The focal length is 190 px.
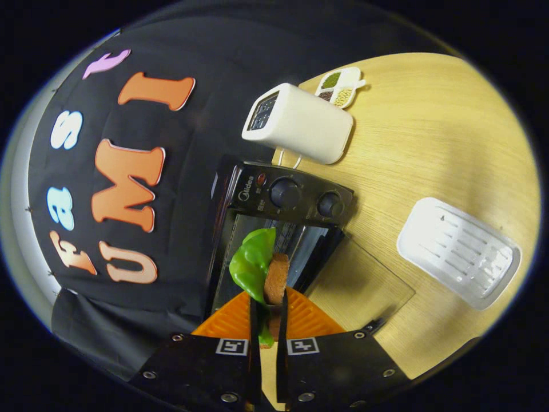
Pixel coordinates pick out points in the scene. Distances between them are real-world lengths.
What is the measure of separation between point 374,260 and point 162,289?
980 millimetres

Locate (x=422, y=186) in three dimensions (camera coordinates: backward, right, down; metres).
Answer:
(-0.184, 0.190, -0.031)

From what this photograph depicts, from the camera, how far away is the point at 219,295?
236 millimetres

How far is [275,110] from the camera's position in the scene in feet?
0.78

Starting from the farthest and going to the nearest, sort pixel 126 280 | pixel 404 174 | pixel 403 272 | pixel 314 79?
pixel 126 280
pixel 314 79
pixel 404 174
pixel 403 272

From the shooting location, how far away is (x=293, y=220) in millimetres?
224

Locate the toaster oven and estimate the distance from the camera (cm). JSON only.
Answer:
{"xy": [306, 197], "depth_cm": 21.8}

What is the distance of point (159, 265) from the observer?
0.70 metres

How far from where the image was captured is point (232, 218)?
0.20 m

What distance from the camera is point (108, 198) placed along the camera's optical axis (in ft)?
1.66

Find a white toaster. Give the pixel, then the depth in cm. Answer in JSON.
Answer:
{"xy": [301, 123], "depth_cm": 24.8}

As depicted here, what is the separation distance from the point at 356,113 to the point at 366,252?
0.30m

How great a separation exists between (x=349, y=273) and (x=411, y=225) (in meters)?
0.13

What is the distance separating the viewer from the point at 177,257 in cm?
72.1

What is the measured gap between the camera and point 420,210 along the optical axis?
0.580 feet

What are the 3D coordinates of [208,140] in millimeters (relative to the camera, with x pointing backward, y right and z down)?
(-586, -226, -263)

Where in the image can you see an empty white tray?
(458, 252)

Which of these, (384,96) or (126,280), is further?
(126,280)

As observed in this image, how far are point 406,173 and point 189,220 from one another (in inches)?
27.69

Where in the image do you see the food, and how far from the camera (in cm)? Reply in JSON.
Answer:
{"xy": [263, 269], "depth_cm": 12.5}

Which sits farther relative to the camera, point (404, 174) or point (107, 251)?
point (107, 251)
